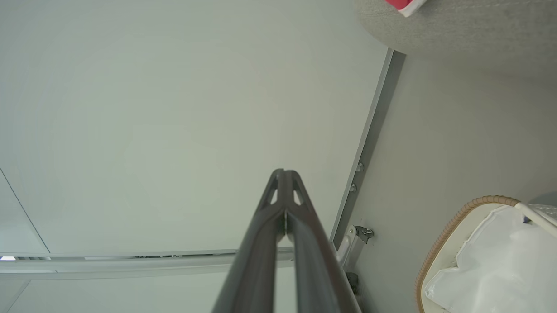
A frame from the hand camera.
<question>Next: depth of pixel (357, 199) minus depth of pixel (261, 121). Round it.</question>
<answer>Around 24 cm, I think.</answer>
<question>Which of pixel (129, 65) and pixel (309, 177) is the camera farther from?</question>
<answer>That would be pixel (309, 177).</answer>
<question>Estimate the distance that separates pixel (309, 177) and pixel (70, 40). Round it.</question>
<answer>Somewhere around 77 cm.</answer>
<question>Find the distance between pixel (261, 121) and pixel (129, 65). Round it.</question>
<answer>Around 37 cm, point to point.</answer>
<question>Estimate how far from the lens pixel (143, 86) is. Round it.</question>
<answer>It's roughly 62 cm from the lens.</answer>
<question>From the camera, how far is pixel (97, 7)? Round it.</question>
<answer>Looks like 53 cm.</answer>
